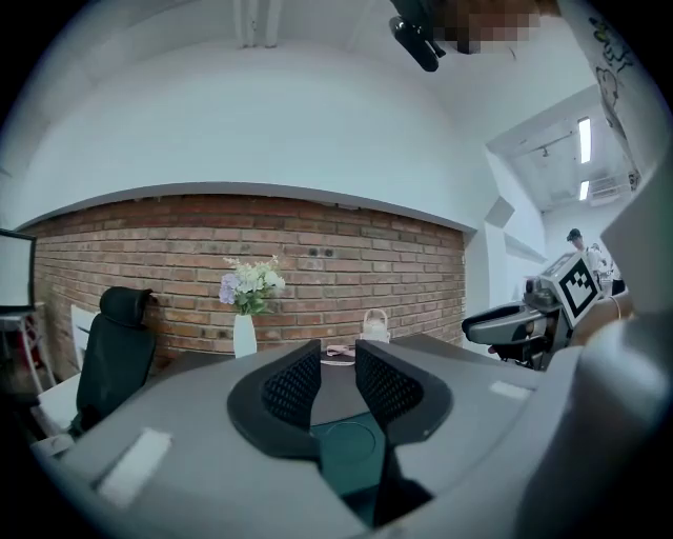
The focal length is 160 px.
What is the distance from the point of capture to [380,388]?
6.4 cm

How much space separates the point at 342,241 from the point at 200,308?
679 millimetres

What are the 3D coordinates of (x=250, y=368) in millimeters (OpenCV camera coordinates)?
(-45, 54, 67)

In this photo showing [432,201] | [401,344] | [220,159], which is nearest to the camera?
[220,159]

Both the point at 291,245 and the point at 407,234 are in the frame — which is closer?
the point at 291,245

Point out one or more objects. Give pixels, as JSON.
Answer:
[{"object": "green box", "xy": [347, 454]}]

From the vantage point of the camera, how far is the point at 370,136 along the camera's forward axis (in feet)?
2.150

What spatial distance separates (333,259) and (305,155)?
452mm

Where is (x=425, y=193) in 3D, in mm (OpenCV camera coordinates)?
(460, -380, 736)

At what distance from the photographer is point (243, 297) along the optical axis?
42.0 cm

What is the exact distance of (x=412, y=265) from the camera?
845 millimetres

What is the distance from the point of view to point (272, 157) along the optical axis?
0.511m

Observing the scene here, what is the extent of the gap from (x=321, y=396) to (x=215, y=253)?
64.0cm

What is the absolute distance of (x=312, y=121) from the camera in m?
0.567

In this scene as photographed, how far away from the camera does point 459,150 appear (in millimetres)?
935

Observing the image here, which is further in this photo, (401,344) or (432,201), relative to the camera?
(432,201)

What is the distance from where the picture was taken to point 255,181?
0.490 m

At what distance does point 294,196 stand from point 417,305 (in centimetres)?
84.8
